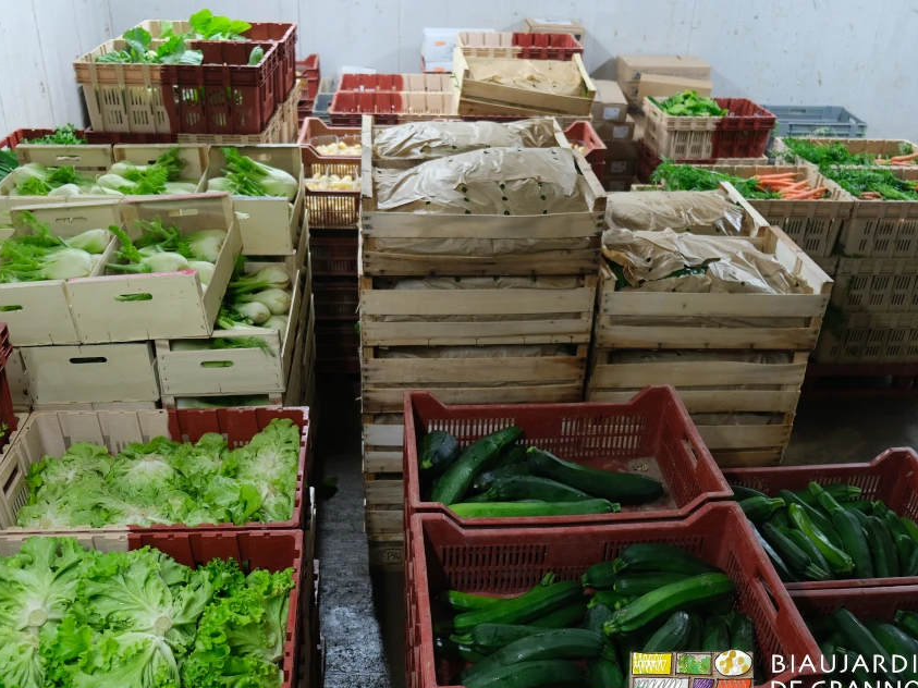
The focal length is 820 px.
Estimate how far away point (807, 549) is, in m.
1.786
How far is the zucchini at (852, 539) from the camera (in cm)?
181.5
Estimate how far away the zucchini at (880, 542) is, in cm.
180.4
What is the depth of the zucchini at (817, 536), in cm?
183.8
